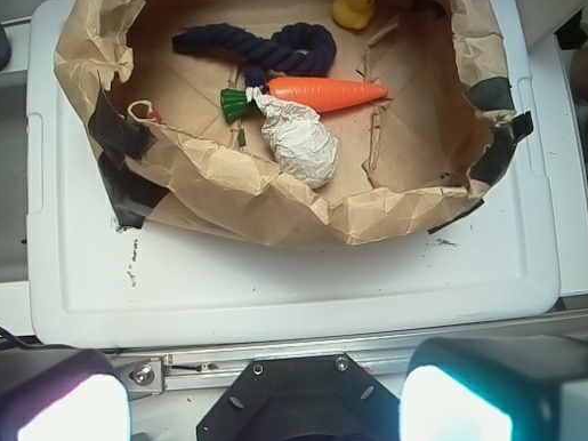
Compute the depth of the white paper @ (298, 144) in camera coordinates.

Approx. 257 mm

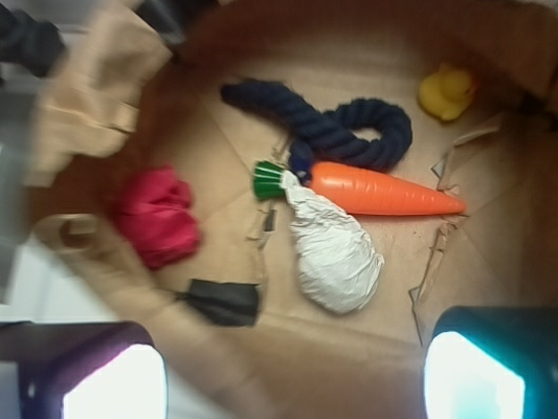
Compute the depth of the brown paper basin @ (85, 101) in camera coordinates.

Approx. 142 mm

